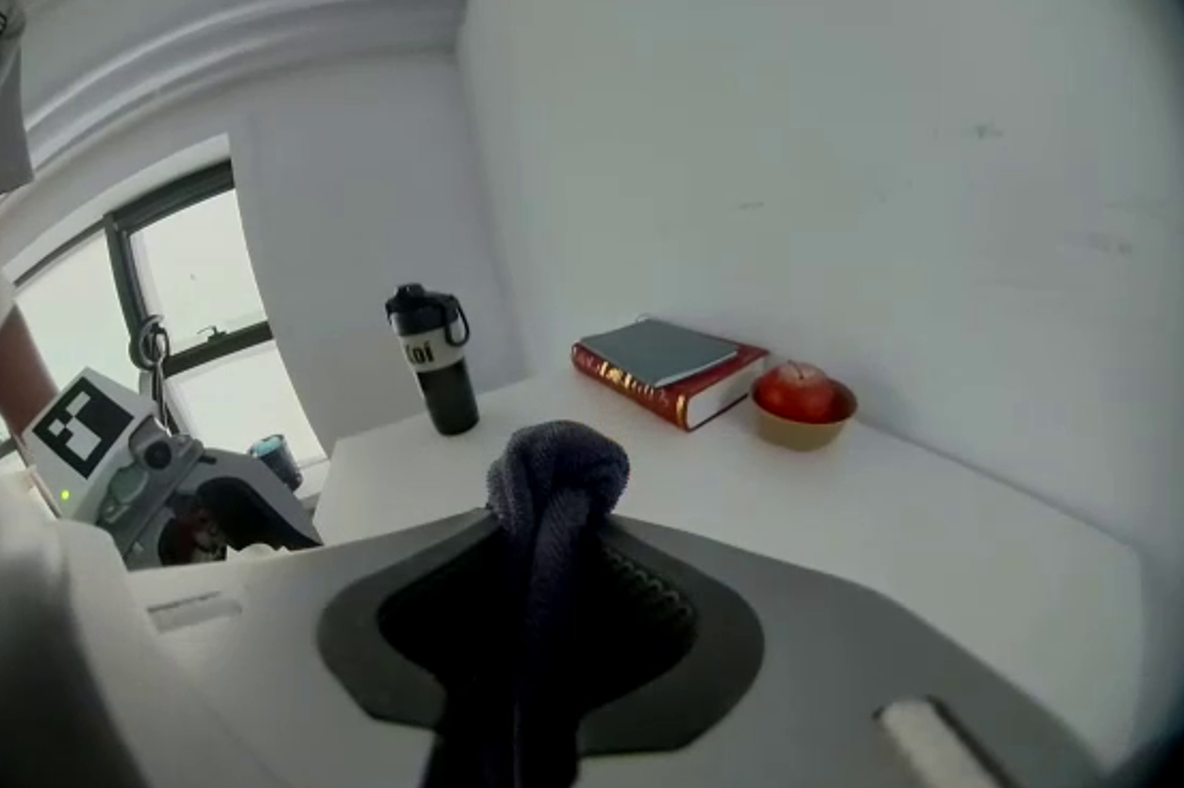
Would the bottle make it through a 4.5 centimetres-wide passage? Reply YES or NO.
NO
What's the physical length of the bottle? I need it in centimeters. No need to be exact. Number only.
21
